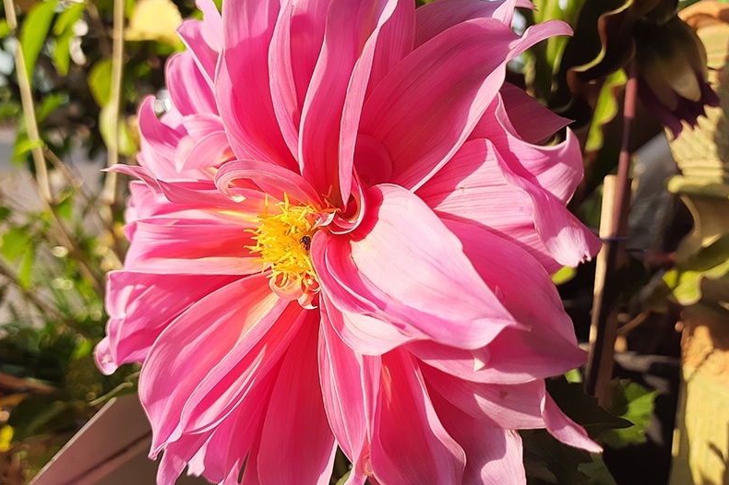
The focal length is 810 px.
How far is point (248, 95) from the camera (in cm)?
25.4
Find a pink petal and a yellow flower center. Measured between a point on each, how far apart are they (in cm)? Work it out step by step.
Pink petal: pixel (299, 441), depth ≈ 25.4 cm
Yellow flower center: pixel (286, 243), depth ≈ 26.4 cm
Gap in the image plane ≈ 6.2 cm
Depth gap = 26.4 − 25.4 = 1.0 cm
Distance = √(gap in the image plane² + depth gap²) = √(6.2² + 1.0²) = 6.3 cm
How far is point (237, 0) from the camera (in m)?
0.244
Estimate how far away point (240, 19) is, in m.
0.246
